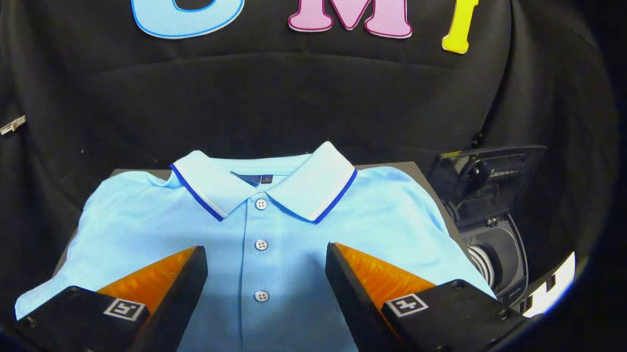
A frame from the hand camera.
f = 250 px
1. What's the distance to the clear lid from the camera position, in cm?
I can't see the clear lid here.
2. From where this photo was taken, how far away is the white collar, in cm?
Around 21.9 centimeters.
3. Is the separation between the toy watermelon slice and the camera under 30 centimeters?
This photo doesn't show any toy watermelon slice.
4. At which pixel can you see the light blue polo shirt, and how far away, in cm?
(261, 222), 19.4 centimeters
